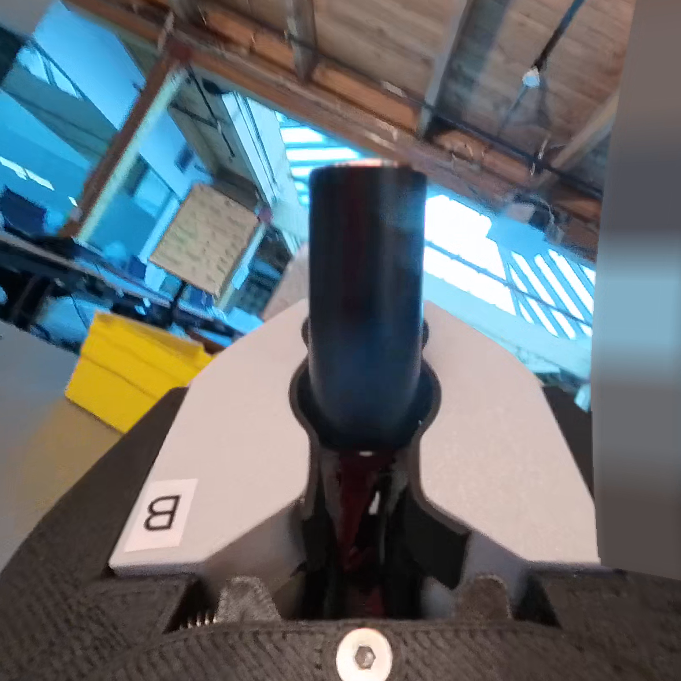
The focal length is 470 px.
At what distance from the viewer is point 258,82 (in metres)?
4.566

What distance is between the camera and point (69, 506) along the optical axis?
7.3 centimetres

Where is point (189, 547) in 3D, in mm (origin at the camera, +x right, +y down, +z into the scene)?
(-21, 29, 66)

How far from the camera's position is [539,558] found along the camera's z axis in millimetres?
61

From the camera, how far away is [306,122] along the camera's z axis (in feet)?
14.975

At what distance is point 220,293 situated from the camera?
5.194 feet

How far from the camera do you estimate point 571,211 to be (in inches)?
165.06

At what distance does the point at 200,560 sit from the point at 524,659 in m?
0.042

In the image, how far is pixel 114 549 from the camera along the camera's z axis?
6.6 centimetres

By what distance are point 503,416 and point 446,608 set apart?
0.125 ft

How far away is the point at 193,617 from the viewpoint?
0.207 ft

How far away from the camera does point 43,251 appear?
2496mm

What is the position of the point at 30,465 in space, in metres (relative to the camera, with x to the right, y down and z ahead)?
(-0.221, 0.091, 0.351)

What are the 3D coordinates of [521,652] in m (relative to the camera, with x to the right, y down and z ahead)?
(0.020, 0.033, 0.049)
